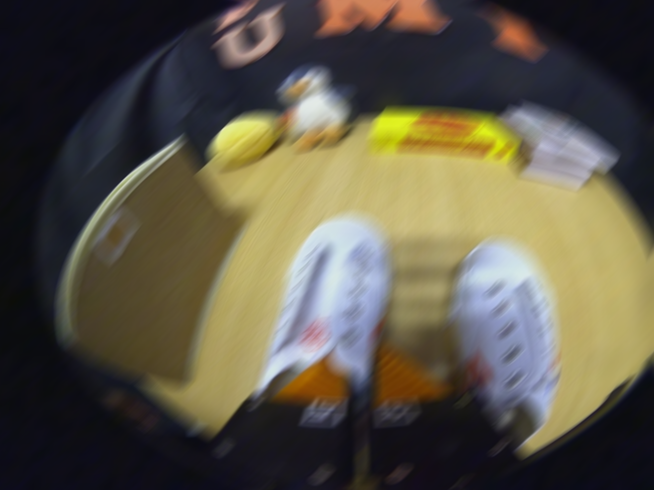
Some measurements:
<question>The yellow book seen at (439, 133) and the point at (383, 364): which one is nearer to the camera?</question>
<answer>The point at (383, 364).</answer>
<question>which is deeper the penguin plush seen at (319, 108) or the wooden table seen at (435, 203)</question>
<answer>The penguin plush.</answer>
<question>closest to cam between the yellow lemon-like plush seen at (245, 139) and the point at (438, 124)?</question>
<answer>The point at (438, 124).</answer>
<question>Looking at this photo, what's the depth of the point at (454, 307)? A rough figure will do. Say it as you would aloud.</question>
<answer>Thirteen centimetres.</answer>
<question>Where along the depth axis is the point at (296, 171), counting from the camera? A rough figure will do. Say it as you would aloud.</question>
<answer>Thirty-eight centimetres.</answer>
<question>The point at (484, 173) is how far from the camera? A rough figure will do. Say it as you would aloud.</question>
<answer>Twenty-five centimetres.</answer>
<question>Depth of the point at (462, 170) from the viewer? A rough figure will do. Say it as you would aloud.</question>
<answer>Twenty-seven centimetres.</answer>
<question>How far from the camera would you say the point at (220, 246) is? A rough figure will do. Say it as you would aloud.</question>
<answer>Twenty-seven centimetres.</answer>
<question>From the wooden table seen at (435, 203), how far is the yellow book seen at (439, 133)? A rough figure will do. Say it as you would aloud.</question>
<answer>Eighteen centimetres.</answer>
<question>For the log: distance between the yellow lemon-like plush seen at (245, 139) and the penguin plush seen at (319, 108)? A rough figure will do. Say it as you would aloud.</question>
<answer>Seventeen centimetres.</answer>
